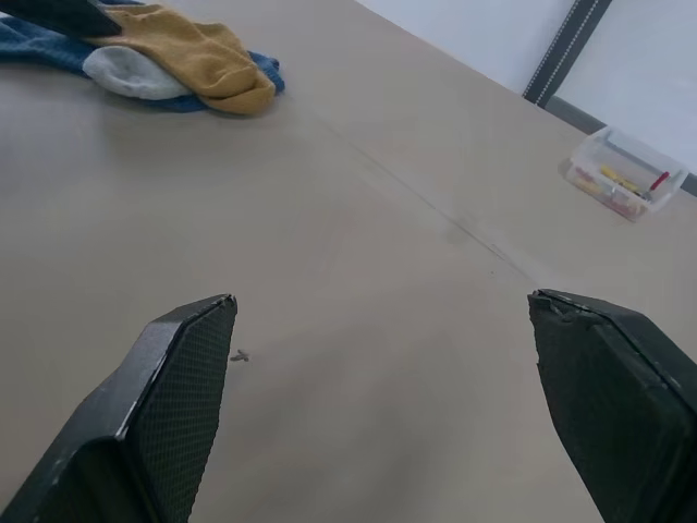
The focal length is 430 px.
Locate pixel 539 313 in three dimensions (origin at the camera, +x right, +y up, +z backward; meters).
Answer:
(0.044, -0.011, -0.094)

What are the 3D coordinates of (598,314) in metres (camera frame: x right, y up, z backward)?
(0.046, -0.009, -0.075)

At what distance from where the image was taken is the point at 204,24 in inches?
16.10

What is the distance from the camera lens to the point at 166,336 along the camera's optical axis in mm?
72

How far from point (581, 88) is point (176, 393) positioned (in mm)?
884

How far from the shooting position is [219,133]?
334 mm

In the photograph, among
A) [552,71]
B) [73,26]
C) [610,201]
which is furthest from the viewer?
[552,71]

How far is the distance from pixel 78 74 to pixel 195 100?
9.2 cm

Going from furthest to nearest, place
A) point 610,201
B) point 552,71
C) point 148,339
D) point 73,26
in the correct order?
point 552,71
point 610,201
point 73,26
point 148,339

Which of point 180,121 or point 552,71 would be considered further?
point 552,71

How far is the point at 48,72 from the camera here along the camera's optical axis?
0.326 meters

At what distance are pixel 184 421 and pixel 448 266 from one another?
24.8 centimetres

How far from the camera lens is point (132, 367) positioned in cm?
6.5

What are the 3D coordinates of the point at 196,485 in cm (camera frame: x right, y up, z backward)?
(-2.5, -3.9, -7.3)

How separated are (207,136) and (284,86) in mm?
126

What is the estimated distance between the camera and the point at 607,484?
67 mm

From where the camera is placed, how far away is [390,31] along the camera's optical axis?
2.356ft

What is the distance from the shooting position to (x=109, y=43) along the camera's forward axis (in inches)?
13.11

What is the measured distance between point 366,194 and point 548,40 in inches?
26.34

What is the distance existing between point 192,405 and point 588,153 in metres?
0.514

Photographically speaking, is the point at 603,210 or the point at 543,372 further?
the point at 603,210

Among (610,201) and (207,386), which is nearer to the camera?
(207,386)

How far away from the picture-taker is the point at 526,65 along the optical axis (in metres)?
0.801
